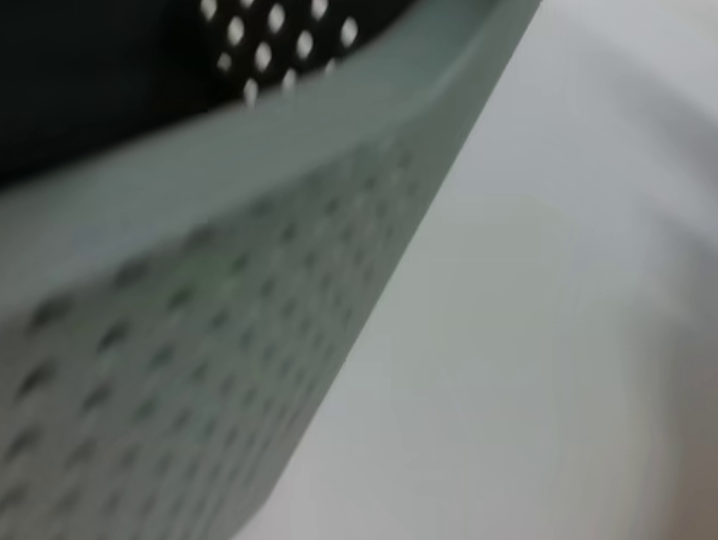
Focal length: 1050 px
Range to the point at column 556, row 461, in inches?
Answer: 12.9 inches.
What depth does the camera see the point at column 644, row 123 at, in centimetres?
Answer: 52.6 centimetres.
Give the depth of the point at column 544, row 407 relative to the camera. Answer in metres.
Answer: 0.345 metres.
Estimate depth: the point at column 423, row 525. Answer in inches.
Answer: 11.4 inches.
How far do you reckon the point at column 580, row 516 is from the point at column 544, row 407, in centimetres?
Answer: 4.3 centimetres.
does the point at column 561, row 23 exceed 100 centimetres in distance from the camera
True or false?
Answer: False.
